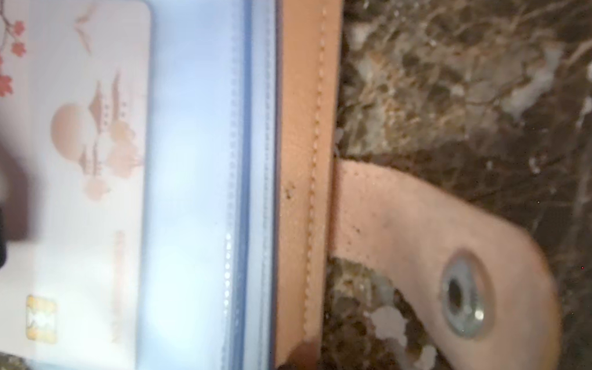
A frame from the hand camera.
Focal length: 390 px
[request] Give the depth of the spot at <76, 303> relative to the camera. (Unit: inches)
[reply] 3.9 in, roughly.
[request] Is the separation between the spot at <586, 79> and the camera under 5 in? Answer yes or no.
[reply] Yes
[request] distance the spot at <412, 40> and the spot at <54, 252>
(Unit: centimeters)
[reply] I'd say 9.7 cm.
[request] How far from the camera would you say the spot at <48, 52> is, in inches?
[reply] Close to 3.6 in.
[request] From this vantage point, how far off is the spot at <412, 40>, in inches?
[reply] The camera is 3.3 in from the spot at <412, 40>.
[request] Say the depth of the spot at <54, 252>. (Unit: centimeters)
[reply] I'd estimate 9.8 cm.
